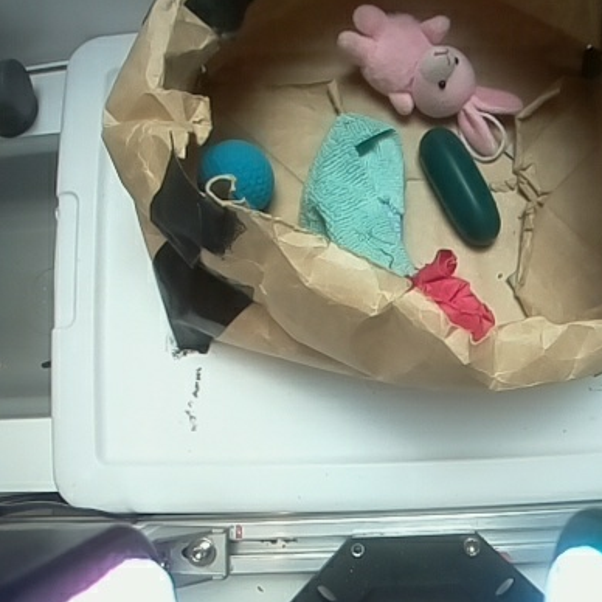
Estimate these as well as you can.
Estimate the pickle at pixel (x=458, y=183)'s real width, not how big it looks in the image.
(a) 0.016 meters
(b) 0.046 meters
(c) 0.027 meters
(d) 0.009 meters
c
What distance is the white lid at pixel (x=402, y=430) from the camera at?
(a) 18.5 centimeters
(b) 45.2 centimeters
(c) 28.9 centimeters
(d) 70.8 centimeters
c
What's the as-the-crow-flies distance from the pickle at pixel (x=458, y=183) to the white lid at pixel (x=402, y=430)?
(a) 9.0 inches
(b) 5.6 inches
b
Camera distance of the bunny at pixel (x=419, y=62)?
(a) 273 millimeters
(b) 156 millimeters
a
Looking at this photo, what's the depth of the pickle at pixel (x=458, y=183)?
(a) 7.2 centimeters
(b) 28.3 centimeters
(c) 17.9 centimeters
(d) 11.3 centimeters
b
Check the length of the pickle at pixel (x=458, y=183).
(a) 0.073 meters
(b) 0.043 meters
a
